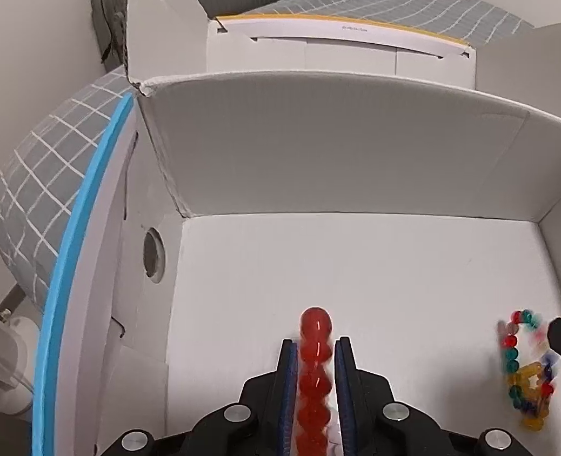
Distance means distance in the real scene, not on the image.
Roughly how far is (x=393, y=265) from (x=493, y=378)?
11.2 centimetres

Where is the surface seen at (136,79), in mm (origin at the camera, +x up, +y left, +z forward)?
(84, 81, 160)

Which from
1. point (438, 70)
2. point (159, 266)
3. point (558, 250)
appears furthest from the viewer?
point (438, 70)

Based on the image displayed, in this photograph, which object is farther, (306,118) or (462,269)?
(462,269)

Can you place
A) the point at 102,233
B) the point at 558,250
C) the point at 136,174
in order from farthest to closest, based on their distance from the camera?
the point at 558,250 → the point at 136,174 → the point at 102,233

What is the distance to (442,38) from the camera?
1.152 feet

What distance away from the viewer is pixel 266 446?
6.1 centimetres

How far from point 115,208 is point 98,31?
819 millimetres

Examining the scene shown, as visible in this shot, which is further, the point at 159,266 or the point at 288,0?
the point at 288,0

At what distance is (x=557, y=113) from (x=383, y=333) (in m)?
0.264

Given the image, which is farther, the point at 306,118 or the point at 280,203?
the point at 280,203

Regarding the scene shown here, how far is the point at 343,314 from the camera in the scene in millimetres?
209

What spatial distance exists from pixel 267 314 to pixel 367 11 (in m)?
0.785

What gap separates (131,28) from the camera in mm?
150

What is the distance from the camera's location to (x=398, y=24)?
639mm

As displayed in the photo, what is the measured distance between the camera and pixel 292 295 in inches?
8.57

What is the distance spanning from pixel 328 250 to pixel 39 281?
267 millimetres

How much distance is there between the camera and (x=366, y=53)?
1.175ft

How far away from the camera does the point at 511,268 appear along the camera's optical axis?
227 millimetres

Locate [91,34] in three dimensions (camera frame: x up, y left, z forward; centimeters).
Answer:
(51.9, 50.0, 65.7)

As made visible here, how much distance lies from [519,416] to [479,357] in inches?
2.25

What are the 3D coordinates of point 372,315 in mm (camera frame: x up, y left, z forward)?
(-57, -60, 208)

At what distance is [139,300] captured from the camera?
16.6 cm
